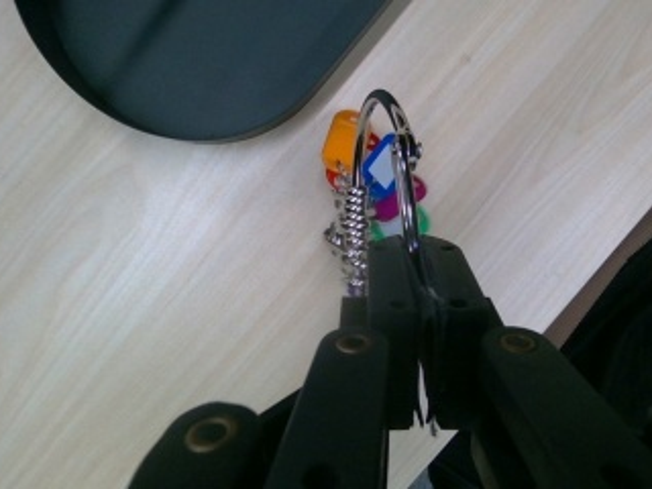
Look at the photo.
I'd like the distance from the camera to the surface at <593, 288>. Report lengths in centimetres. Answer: It's 30.9 cm away.
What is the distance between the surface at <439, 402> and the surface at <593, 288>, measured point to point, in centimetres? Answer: Approximately 28.9 cm.
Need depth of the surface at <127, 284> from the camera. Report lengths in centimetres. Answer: I'd say 26.1 cm.
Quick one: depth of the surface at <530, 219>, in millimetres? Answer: Roughly 260 mm.
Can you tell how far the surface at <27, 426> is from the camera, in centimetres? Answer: Its depth is about 27.2 cm.
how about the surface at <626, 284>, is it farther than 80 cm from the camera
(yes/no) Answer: No.
